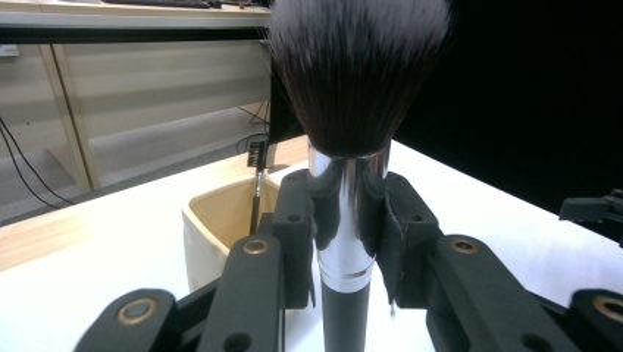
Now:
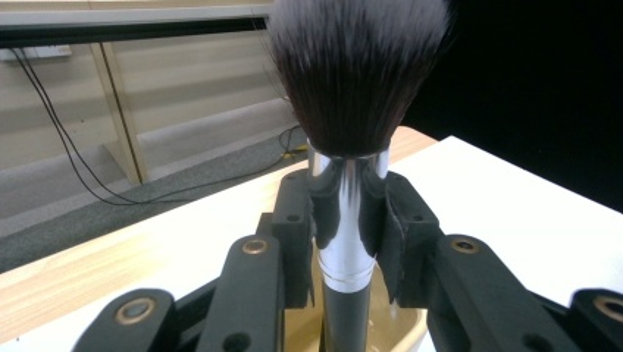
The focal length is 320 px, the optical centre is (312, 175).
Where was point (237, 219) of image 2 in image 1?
[189, 195]
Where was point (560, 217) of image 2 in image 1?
[454, 193]
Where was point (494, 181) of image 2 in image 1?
[408, 167]
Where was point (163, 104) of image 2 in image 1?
[117, 110]
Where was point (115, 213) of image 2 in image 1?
hidden
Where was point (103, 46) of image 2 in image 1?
[54, 48]
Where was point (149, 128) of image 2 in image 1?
[101, 133]
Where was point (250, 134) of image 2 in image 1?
[207, 142]
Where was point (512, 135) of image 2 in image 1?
[440, 139]
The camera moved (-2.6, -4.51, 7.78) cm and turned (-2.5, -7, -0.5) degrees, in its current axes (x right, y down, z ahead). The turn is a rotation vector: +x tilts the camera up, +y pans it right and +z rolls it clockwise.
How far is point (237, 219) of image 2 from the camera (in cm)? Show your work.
In image 1: (189, 195)
Lens distortion: small
Without the rotation = (189, 195) rotated by (2.5, 7, 0.5) degrees = (232, 180)
Shift in y = 180 - 219 = -39 px
Pixels from centre = 180 - 175 = 5 px
Depth = (focal length * move down - pixels from centre * move ahead) / shift = (320 * (-4.51) - 5 * 7.78) / (-39) = (-1443.2 - 38.9) / (-39) = -1482.1 / (-39) = 38.0 cm
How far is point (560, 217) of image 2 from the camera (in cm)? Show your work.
In image 1: (454, 193)
Lens distortion: small
Without the rotation = (454, 193) rotated by (2.5, 7, 0.5) degrees = (503, 181)
Shift in x = 503 - 560 = -57 px
Pixels from centre = 503 - 312 = 191 px
Depth = (focal length * move right - pixels from centre * move ahead) / shift = (320 * (-2.6) - 191 * 7.78) / (-57) = (-832 - 1485.98) / (-57) = -2317.98 / (-57) = 40.7 cm
